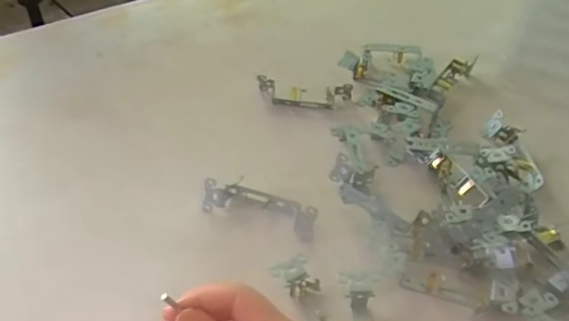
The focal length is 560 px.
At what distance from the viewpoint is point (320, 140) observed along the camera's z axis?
1.908 ft

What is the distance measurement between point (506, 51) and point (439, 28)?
3.72 inches

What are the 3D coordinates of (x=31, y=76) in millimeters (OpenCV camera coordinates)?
(-305, -101, 671)

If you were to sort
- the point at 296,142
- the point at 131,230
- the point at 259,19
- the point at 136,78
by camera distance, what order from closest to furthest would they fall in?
the point at 131,230, the point at 296,142, the point at 136,78, the point at 259,19

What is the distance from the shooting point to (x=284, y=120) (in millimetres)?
605

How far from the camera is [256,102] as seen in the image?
62.5cm

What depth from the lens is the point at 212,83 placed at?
0.656 metres

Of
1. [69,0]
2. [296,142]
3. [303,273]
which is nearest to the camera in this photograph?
[303,273]

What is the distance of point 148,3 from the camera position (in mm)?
782

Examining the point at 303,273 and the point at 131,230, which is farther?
the point at 131,230

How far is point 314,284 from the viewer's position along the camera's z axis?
44.8 cm

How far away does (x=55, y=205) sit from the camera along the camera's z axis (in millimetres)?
511

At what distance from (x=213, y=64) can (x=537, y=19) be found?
0.424m

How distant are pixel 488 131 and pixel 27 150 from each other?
47.7cm

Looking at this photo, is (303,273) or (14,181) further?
(14,181)

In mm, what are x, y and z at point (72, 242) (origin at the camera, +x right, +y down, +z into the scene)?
(-184, 71, 486)

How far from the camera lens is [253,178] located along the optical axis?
0.542 m

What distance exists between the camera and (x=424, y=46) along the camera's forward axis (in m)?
0.718

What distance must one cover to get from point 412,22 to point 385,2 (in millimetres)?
64

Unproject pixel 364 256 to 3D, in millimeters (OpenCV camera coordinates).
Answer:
(69, 82, 479)

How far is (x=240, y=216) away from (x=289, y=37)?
324mm

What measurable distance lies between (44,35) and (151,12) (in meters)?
0.141

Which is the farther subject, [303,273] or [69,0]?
[69,0]
